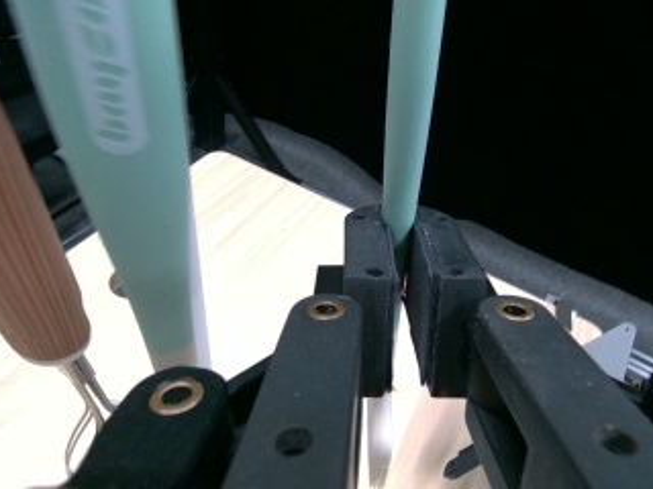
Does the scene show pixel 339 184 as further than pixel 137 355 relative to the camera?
Yes

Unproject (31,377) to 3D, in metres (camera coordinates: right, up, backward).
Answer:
(-0.261, -0.119, -0.418)

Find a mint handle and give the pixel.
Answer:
[411,113]

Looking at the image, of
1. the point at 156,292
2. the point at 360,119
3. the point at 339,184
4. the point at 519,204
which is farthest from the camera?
the point at 339,184

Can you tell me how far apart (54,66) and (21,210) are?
41 millimetres

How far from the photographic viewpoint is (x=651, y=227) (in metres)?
1.113

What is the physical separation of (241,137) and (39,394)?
1.454 m

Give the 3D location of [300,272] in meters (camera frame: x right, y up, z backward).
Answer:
(-0.029, -0.033, -0.540)

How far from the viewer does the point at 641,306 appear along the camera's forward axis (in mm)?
1307

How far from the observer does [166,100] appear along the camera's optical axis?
2.69 inches

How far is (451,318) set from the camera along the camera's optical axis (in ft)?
0.271

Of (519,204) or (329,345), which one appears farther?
(519,204)

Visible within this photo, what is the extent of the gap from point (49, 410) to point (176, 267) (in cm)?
39.5

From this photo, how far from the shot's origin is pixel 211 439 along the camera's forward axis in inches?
2.21

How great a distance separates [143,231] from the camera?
0.084 metres

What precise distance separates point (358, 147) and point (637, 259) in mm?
941

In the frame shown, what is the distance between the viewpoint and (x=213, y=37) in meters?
1.373

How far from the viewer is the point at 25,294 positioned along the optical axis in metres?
0.102
